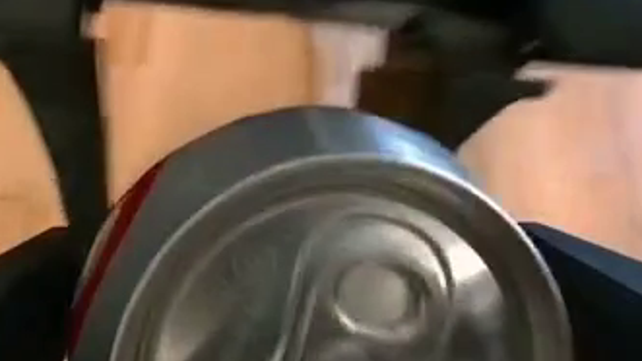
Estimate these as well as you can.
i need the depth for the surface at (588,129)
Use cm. 43.3 centimetres.
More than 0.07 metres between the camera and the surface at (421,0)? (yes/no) Yes.
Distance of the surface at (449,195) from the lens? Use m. 0.083 metres.
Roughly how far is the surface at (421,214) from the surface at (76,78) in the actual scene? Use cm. 8.1 centimetres.
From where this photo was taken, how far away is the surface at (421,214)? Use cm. 8.4 centimetres.
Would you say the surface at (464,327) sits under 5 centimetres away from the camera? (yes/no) No.
